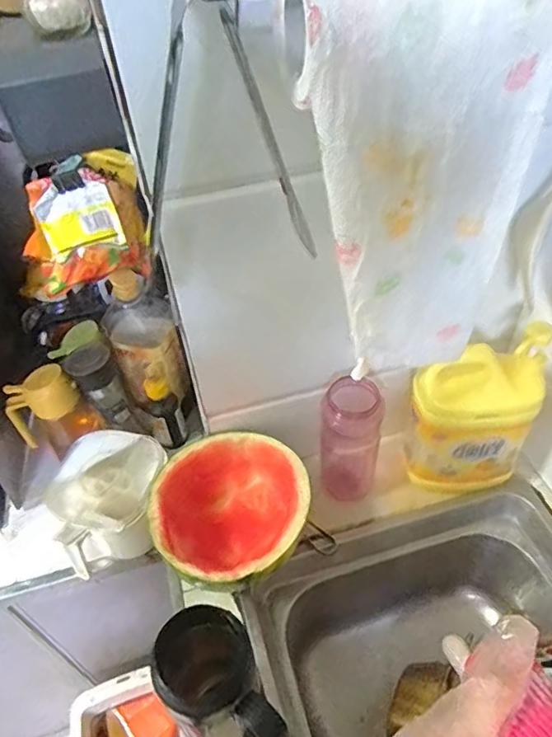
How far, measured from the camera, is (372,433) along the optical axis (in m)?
0.665

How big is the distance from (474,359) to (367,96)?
1.178 ft

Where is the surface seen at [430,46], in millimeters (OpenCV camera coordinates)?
(94, -196, 330)

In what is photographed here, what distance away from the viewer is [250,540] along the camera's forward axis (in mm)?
714

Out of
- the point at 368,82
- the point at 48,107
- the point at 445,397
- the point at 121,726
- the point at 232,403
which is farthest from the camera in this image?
the point at 121,726

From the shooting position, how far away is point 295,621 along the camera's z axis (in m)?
0.768

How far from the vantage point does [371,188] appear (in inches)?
15.12

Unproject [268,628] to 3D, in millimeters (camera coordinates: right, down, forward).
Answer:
(-10, 327, 683)

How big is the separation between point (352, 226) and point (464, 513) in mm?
511

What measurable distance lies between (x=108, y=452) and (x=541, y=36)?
631mm

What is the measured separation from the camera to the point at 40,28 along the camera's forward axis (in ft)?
1.288

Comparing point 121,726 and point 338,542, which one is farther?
point 121,726

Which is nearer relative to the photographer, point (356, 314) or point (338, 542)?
point (356, 314)

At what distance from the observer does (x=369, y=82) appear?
334mm

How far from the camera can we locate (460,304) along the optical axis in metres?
0.499

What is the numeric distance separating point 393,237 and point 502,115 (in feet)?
0.357

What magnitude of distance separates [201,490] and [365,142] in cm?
51.0

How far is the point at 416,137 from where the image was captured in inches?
14.51

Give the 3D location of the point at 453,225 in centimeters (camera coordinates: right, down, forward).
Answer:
(14.3, -11.5, 43.6)

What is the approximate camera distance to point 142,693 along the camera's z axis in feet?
3.283

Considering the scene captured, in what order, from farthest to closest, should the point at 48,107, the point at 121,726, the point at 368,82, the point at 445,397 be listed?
the point at 121,726 → the point at 445,397 → the point at 48,107 → the point at 368,82

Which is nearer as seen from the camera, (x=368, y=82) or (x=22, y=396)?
(x=368, y=82)

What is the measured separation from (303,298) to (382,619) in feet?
1.683
